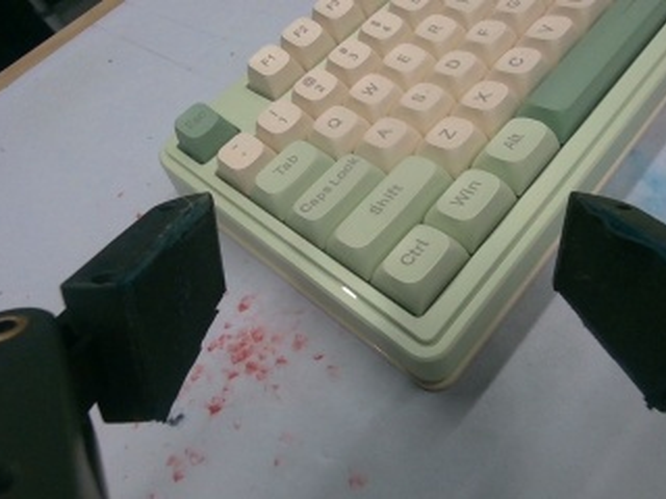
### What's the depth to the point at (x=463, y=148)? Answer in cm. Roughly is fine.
13 cm

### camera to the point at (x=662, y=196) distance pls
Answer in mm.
134 mm

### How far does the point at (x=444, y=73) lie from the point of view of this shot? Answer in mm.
153 mm

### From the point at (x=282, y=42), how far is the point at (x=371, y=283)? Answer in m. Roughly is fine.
0.11 m

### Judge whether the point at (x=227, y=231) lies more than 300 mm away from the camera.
No

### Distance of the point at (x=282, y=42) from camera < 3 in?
No

